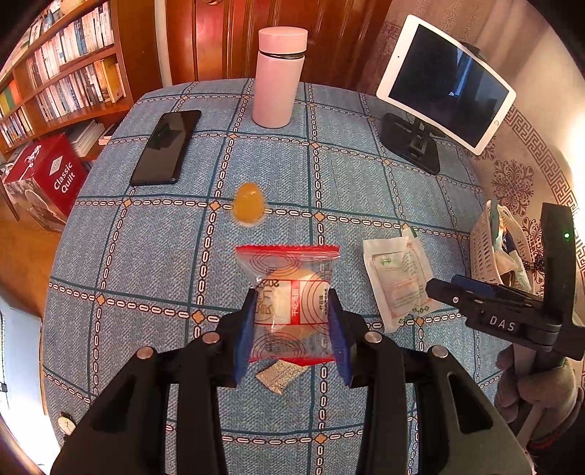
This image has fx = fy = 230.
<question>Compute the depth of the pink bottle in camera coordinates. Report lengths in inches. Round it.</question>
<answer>Approximately 10in</answer>
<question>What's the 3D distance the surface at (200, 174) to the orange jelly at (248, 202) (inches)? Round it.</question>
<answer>Approximately 4in</answer>
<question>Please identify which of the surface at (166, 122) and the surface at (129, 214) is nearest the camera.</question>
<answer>The surface at (129, 214)</answer>
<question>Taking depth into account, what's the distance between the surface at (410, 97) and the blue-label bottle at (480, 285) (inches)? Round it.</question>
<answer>I can't tell, because I don't see any blue-label bottle.</answer>
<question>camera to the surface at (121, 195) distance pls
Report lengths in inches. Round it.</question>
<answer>Approximately 9in</answer>
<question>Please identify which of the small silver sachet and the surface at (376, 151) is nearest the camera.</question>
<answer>The small silver sachet</answer>
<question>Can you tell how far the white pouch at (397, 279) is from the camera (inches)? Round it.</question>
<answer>Approximately 9in</answer>
